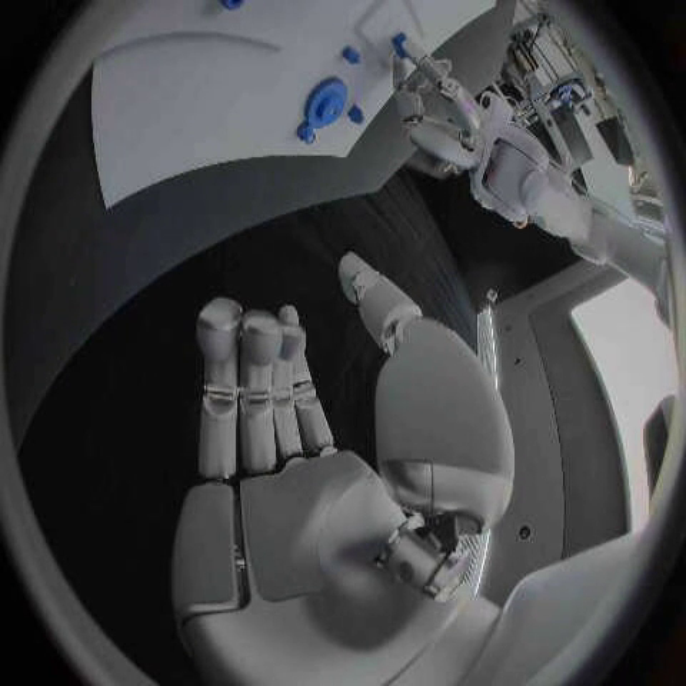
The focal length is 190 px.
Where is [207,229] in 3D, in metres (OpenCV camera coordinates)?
(-0.187, -0.132, 0.224)

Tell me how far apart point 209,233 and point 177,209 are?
0.275 ft

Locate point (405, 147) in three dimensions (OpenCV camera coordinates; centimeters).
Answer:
(22.2, -51.1, 48.6)

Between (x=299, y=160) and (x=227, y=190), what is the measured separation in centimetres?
12.4

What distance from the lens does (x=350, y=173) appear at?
1.405 ft

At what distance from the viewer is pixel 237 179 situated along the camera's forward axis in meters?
0.195

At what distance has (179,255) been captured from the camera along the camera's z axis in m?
0.210

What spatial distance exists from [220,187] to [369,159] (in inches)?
15.93

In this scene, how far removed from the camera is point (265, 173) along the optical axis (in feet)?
0.743

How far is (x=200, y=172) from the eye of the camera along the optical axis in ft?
0.466

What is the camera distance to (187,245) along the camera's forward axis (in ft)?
0.693

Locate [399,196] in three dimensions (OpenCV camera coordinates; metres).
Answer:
(0.669, -1.263, 1.792)

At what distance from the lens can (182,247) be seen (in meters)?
0.205

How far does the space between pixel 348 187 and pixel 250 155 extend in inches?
15.90

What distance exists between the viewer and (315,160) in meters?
0.283

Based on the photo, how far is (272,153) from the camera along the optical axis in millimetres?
197
